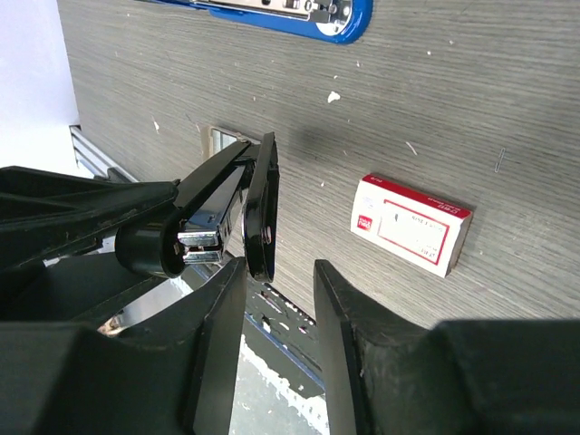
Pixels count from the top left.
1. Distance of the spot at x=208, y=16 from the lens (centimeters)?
30.6 cm
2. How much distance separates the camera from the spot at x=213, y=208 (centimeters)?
16.6 cm
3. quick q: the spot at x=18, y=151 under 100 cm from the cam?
yes
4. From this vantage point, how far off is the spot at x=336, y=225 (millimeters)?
269 mm
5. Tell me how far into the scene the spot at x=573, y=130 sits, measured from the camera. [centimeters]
15.2 cm
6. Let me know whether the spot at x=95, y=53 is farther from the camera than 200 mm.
yes
